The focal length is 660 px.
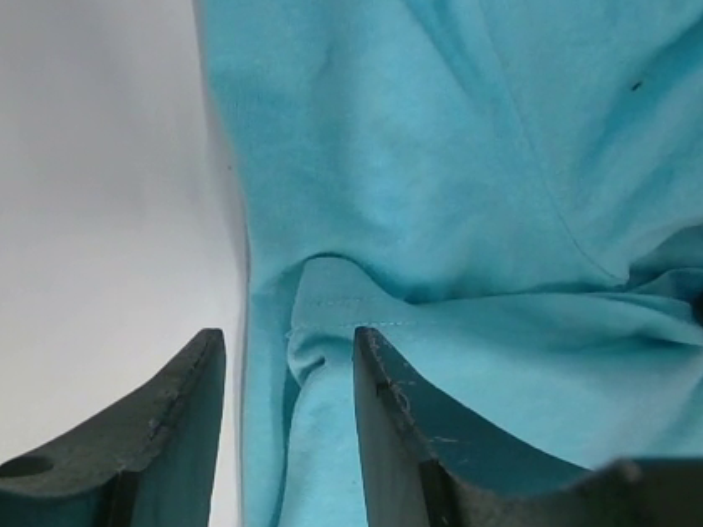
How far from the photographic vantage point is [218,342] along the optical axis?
0.131 m

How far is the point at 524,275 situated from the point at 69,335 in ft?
0.441

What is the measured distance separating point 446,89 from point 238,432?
4.79 inches

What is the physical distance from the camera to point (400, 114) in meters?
0.165

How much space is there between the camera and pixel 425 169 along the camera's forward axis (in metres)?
0.169

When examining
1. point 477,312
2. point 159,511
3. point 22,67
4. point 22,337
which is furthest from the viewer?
point 477,312

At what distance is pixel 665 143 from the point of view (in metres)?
0.182

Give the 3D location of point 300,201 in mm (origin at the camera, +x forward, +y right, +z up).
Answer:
(167, -14, 16)

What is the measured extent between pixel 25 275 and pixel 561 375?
0.164m

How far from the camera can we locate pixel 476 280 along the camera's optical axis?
0.634ft

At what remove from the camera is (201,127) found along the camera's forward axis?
0.164m

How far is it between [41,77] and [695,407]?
0.806 ft

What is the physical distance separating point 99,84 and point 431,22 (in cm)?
8.4

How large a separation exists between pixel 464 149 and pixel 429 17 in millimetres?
35

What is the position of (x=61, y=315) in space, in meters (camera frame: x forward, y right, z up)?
(0.169, -0.080, -0.014)

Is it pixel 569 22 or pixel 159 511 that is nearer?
pixel 159 511

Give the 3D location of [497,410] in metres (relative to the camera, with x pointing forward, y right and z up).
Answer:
(0.207, 0.046, -0.047)

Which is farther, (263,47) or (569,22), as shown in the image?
(569,22)

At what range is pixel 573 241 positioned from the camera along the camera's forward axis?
19.7cm

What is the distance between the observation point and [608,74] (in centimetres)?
18.2

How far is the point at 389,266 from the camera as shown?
181 mm

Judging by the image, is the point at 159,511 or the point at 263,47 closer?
the point at 159,511

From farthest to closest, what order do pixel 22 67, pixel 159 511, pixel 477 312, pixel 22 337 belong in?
pixel 477 312
pixel 22 337
pixel 22 67
pixel 159 511
